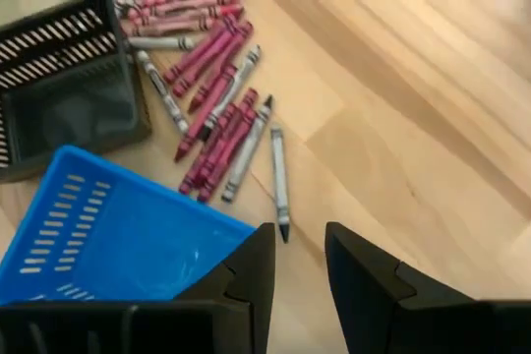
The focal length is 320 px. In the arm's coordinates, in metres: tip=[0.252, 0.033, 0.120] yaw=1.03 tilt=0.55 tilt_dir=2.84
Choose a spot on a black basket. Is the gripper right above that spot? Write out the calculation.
Black basket: pixel (51, 89)
Spot straight below the gripper: (314, 235)
Offset right in the picture ~ -0.232 m
Offset up in the picture ~ 0.128 m
Picture right, in the arm's axes = (cos(yaw), sin(yaw)) = (cos(1.03), sin(1.03)) = (0.515, 0.857)
Picture up, in the arm's axes = (-sin(yaw), cos(yaw)) = (-0.857, 0.515)
Move = offset right * picture right + offset up * picture up = -0.232 * (0.515, 0.857) + 0.128 * (-0.857, 0.515) = (-0.229, -0.133) m
Target = tip + move = (0.252, 0.033) + (-0.229, -0.133) = (0.023, -0.100) m
Distance to move = sqrt((-0.229)**2 + (-0.133)**2) = 0.265 m
Lined up (within 0.02 m)? 0.265 >= 0.02, so no
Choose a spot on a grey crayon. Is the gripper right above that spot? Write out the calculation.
Grey crayon: pixel (171, 106)
Spot straight below the gripper: (314, 235)
Offset right in the picture ~ -0.114 m
Offset up in the picture ~ 0.104 m
Picture right, in the arm's axes = (cos(yaw), sin(yaw)) = (cos(1.03), sin(1.03)) = (0.515, 0.857)
Picture up, in the arm's axes = (-sin(yaw), cos(yaw)) = (-0.857, 0.515)
Move = offset right * picture right + offset up * picture up = -0.114 * (0.515, 0.857) + 0.104 * (-0.857, 0.515) = (-0.148, -0.044) m
Target = tip + move = (0.252, 0.033) + (-0.148, -0.044) = (0.104, -0.011) m
Distance to move = sqrt((-0.148)**2 + (-0.044)**2) = 0.154 m
Lined up (within 0.02 m)? 0.154 >= 0.02, so no
